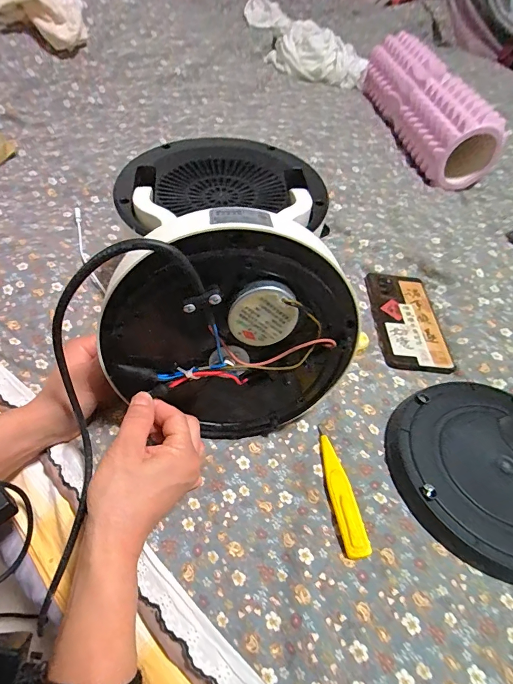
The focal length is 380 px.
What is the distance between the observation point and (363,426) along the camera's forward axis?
14.80 inches

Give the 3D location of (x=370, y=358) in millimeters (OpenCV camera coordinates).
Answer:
(129, 26, 465)

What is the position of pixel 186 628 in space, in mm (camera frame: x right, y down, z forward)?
(-54, 221, 257)

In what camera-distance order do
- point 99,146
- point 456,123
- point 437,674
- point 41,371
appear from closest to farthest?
point 437,674 < point 41,371 < point 99,146 < point 456,123

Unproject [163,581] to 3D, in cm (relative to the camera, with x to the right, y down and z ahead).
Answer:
(-7.5, 19.4, 27.4)

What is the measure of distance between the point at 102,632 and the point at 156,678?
0.109 meters

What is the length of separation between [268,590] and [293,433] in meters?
0.146

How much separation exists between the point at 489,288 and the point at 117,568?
566mm

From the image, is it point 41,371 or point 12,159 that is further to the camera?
point 12,159

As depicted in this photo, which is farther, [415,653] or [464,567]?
[464,567]

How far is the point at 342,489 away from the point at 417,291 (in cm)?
32.3

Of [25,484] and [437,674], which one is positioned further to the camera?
[25,484]

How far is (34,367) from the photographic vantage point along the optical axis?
1.274 feet

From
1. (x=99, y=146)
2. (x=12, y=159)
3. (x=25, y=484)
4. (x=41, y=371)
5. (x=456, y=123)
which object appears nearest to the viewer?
(x=25, y=484)

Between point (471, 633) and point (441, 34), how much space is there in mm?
1782

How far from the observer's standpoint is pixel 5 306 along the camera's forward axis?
40.8cm

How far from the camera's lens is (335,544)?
0.299m

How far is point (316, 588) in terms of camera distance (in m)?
0.274

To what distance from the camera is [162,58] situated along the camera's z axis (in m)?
0.841

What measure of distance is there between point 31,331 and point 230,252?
27.4cm

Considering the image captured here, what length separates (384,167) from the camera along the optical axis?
827 millimetres

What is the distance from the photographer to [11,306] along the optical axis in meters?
0.409

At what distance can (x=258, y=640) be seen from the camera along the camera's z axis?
0.831 feet
